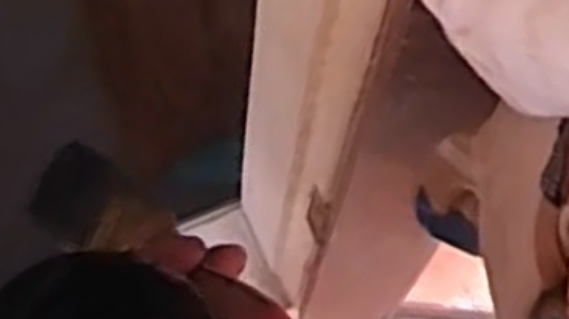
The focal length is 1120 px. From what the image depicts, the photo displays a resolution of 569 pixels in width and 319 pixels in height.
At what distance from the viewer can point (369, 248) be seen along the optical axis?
26.72 inches

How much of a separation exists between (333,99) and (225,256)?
0.154 meters

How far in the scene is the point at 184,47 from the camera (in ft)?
5.542

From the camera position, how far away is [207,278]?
462 millimetres

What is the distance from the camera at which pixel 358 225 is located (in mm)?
638

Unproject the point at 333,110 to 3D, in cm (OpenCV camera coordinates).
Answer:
(2.7, -2.7, 62.3)

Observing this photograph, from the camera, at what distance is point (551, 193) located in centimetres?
36.6

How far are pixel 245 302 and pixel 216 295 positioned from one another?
0.042ft

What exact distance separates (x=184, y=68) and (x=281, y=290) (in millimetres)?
833

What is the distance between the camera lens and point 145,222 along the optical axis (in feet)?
1.619

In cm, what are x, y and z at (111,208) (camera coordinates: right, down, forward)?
(-7.7, 2.2, 50.0)

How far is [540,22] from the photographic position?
0.311m

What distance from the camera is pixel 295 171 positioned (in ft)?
2.358

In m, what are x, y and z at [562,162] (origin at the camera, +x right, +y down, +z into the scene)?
(0.088, 0.001, 0.359)

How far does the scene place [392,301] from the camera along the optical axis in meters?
0.815

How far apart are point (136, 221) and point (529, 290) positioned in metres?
0.181

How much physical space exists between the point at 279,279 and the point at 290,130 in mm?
264
